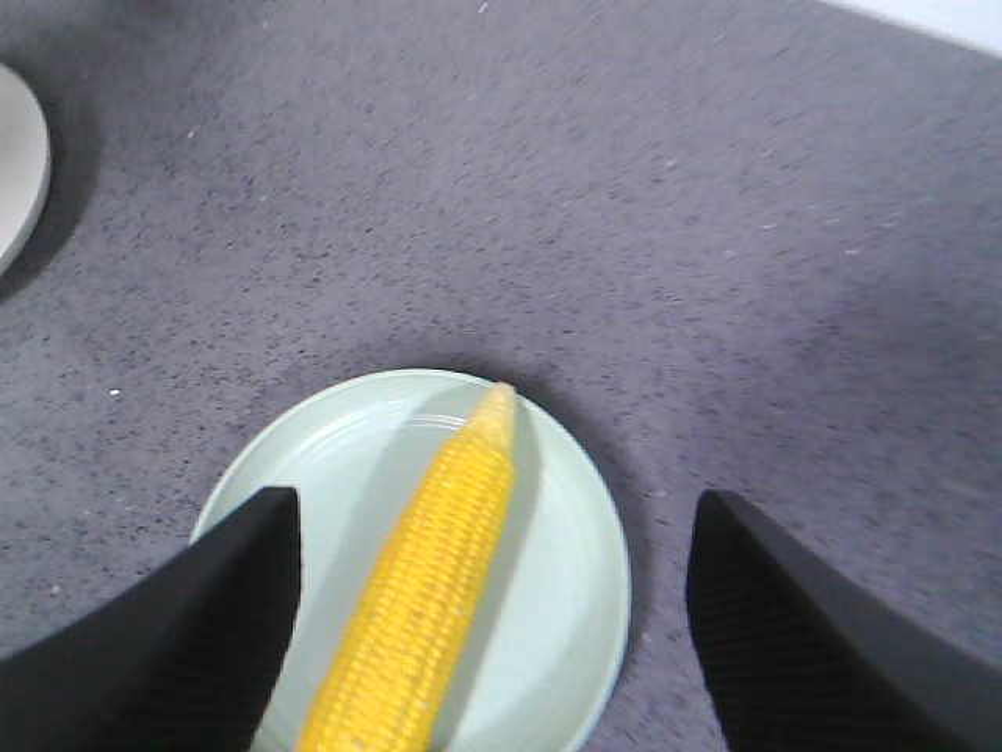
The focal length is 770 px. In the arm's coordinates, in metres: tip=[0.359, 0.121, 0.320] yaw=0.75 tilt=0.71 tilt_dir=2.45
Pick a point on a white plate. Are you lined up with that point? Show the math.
White plate: pixel (356, 445)
Going straight down, the gripper lands at: (545, 595)
Offset right in the picture ≈ -0.092 m
Offset up in the picture ≈ 0.068 m
Picture right, in the arm's axes = (cos(yaw), sin(yaw)) = (cos(0.75), sin(0.75)) = (0.732, 0.682)
Picture up, in the arm's axes = (-sin(yaw), cos(yaw)) = (-0.682, 0.732)
Move = offset right · picture right + offset up · picture up = -0.092 · (0.732, 0.682) + 0.068 · (-0.682, 0.732) = (-0.114, -0.013) m
Target = tip + move = (0.359, 0.121) + (-0.114, -0.013) = (0.245, 0.108) m
Distance to move = √((-0.114)² + (-0.013)²) = 0.115 m
Lined up (within 0.02 m)? 0.115 ≥ 0.02, so no
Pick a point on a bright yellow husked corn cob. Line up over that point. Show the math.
Bright yellow husked corn cob: pixel (381, 696)
Going straight down, the gripper lands at: (545, 595)
Offset right in the picture ≈ -0.062 m
Offset up in the picture ≈ -0.040 m
Picture right, in the arm's axes = (cos(yaw), sin(yaw)) = (cos(0.75), sin(0.75)) = (0.732, 0.682)
Picture up, in the arm's axes = (-sin(yaw), cos(yaw)) = (-0.682, 0.732)
Move = offset right · picture right + offset up · picture up = -0.062 · (0.732, 0.682) + (-0.040) · (-0.682, 0.732) = (-0.018, -0.072) m
Target = tip + move = (0.359, 0.121) + (-0.018, -0.072) = (0.341, 0.049) m
Distance to move = √((-0.018)² + (-0.072)²) = 0.074 m
Already lined up (within 0.02 m)? 0.074 ≥ 0.02, so no
